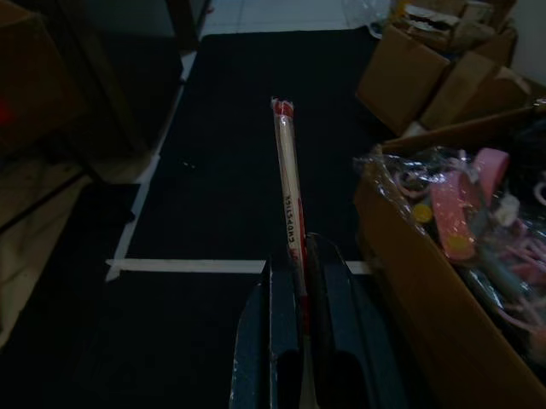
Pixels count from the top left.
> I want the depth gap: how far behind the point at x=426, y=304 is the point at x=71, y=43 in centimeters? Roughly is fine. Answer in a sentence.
That's about 29 cm.
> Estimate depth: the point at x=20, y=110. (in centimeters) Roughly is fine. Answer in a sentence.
It's about 59 cm away.
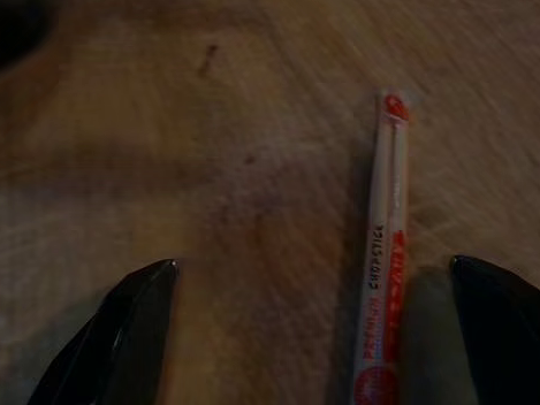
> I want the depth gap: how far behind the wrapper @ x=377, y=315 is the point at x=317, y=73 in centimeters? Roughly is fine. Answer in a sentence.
That's about 6 cm.
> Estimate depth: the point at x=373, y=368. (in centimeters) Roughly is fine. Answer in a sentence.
It's about 10 cm away.
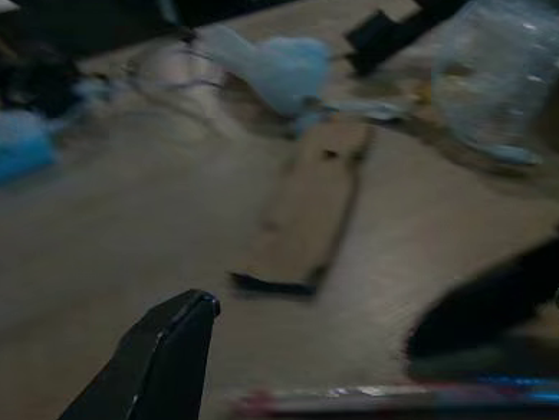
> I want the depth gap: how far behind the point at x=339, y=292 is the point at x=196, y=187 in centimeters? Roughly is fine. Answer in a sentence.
That's about 10 cm.
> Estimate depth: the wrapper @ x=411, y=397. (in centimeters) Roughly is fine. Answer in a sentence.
It's about 20 cm away.
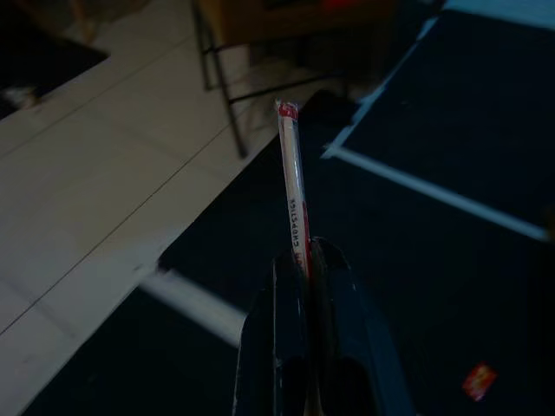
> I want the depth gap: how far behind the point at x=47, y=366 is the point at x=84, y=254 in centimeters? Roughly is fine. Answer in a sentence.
That's about 16 cm.
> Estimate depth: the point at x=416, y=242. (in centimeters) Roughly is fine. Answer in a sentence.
It's about 88 cm away.
